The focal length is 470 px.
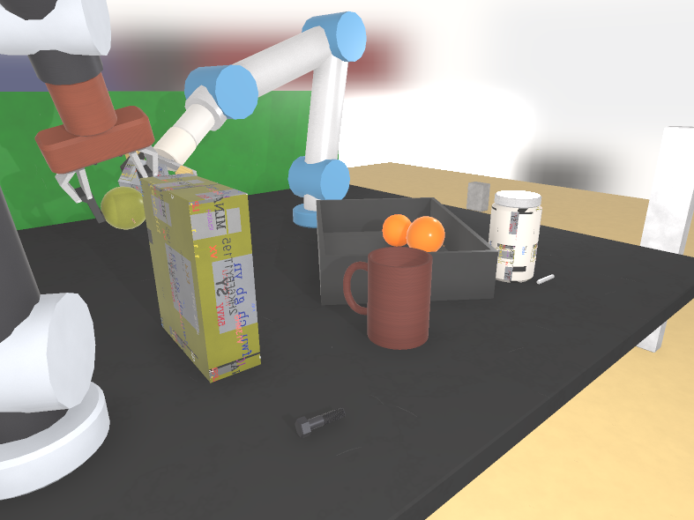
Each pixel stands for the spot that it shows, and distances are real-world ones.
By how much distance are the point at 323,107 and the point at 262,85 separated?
15.4 centimetres

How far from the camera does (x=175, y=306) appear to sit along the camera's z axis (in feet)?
1.83

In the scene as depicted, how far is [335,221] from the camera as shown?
3.410 ft

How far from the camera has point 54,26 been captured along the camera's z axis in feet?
1.62

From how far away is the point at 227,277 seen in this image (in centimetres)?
48.9

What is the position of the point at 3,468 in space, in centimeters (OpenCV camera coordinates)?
(-25.7, 15.6, 35.5)

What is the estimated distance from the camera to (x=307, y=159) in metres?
1.08

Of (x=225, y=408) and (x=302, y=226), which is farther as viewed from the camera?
(x=302, y=226)

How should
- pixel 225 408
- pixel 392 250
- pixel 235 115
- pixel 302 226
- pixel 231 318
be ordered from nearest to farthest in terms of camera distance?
pixel 225 408
pixel 231 318
pixel 392 250
pixel 235 115
pixel 302 226

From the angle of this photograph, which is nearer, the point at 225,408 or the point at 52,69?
the point at 225,408

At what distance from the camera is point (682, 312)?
2.17 metres

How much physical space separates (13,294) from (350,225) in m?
0.75

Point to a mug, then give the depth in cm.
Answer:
[395,296], 55.1 cm

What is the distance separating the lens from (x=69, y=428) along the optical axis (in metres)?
0.39

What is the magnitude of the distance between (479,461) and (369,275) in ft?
0.79

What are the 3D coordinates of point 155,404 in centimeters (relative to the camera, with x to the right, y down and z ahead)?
(-19.3, 14.6, 47.6)

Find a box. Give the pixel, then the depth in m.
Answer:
(204, 271), 0.472 m

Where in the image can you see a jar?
[515, 234]

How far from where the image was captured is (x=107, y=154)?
0.64 meters

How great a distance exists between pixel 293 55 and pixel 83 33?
20.70 inches
